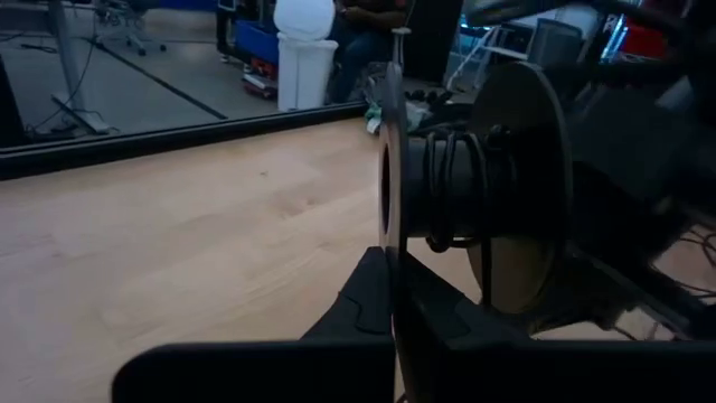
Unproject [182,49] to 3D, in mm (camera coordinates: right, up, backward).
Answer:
(-2079, 1812, -4208)

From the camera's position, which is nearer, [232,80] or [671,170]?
[671,170]

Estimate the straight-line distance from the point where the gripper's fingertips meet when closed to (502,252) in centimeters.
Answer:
3.6

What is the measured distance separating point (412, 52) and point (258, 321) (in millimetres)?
3580

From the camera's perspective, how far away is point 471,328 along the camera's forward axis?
6.2 centimetres

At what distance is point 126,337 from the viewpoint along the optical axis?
0.199m

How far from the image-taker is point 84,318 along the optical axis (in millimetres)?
205

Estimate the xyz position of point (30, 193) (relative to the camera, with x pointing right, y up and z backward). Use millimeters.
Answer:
(-266, 9, -290)

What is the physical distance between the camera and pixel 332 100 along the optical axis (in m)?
2.900

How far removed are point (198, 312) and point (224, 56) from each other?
445.5 centimetres

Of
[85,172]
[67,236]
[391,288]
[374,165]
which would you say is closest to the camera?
[391,288]

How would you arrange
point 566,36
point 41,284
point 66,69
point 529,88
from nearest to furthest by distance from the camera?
point 529,88, point 41,284, point 66,69, point 566,36

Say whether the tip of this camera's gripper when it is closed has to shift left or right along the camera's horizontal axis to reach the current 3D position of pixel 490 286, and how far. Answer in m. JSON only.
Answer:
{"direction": "right", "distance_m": 0.033}

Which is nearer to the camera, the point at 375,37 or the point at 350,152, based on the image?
the point at 350,152

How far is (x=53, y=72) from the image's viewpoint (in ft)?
9.184

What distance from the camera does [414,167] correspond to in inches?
4.28

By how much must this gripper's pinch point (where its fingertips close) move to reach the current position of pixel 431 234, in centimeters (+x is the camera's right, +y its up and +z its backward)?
(1.2, 1.0, -0.4)

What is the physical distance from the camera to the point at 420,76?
11.570 ft

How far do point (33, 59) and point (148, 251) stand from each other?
383.3 centimetres

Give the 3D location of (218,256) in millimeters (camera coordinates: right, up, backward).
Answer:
(-105, -39, -267)

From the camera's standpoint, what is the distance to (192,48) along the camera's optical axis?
4289 millimetres

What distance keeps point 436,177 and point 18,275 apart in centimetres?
26.5

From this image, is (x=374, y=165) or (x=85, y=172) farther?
(x=374, y=165)

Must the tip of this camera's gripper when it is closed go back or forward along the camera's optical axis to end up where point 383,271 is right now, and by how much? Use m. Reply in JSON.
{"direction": "back", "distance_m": 0.021}

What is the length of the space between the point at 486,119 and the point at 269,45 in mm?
3266

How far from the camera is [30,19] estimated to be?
1.900 m

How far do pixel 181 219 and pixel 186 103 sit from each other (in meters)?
2.885
